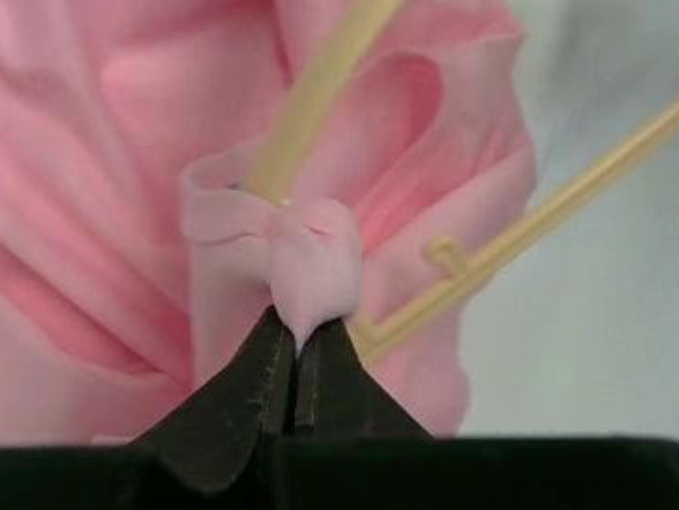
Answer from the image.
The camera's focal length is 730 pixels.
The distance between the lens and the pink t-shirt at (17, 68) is 0.269 m.
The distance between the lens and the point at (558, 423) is 0.356 m.
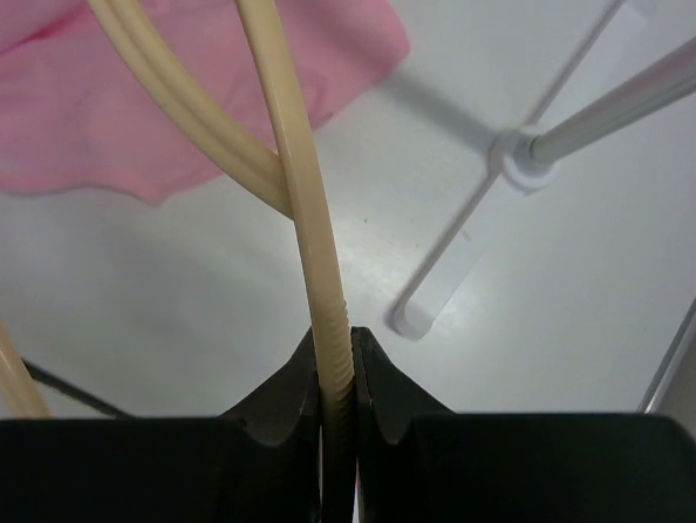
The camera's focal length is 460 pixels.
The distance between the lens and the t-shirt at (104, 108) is 0.370 m.
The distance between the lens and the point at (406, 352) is 0.403 m.
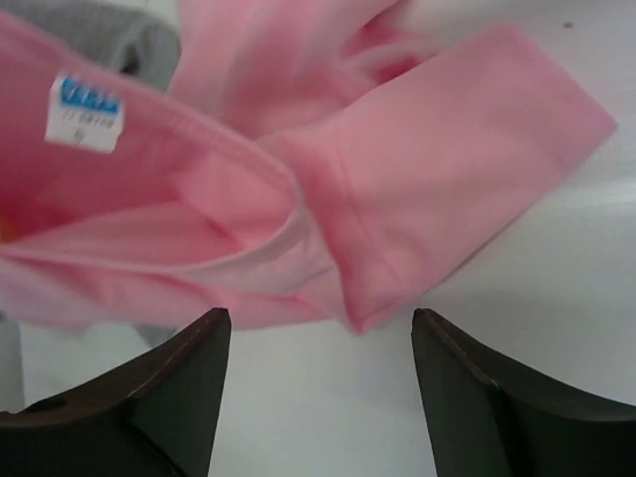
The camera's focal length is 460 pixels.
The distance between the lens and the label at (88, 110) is 0.179 m.
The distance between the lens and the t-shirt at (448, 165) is 0.229 m.
